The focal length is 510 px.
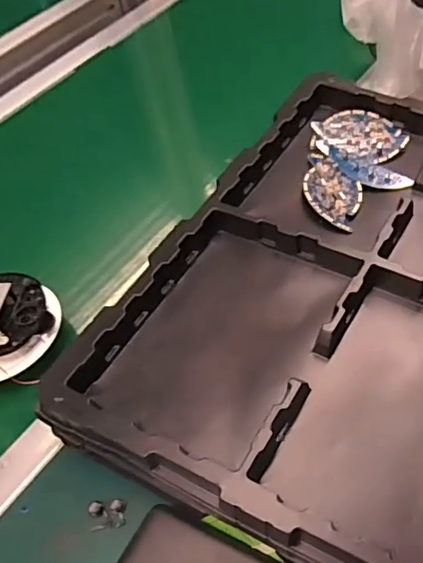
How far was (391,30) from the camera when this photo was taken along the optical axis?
689mm

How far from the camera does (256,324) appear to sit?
452mm

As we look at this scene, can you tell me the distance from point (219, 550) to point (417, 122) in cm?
51.0

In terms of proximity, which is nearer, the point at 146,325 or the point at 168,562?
the point at 168,562

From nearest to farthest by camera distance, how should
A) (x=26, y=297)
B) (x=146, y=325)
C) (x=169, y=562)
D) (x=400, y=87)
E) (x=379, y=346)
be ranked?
1. (x=169, y=562)
2. (x=379, y=346)
3. (x=146, y=325)
4. (x=26, y=297)
5. (x=400, y=87)

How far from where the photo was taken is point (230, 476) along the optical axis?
0.34 m

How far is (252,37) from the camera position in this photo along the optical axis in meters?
1.13

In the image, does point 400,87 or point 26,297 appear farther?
point 400,87

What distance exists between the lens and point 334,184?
55.9 cm

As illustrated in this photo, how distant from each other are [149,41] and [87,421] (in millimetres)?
893

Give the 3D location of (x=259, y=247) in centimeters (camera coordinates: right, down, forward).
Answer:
(5.2, -2.5, 52.6)

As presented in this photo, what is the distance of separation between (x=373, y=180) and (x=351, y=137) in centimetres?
6.6

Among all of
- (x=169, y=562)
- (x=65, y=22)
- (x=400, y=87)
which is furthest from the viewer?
(x=65, y=22)

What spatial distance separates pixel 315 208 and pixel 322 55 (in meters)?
0.68

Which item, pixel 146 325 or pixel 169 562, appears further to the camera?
pixel 146 325

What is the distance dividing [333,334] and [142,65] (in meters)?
0.89

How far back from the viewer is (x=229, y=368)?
422mm

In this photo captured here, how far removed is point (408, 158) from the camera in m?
0.58

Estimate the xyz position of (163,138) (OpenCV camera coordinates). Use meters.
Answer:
(-0.089, -0.287, 1.273)

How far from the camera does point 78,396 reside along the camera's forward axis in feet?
1.33

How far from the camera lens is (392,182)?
55.2 centimetres

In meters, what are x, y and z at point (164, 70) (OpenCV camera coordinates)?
(-0.076, -0.387, 1.171)

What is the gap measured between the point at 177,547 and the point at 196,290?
9.24 inches
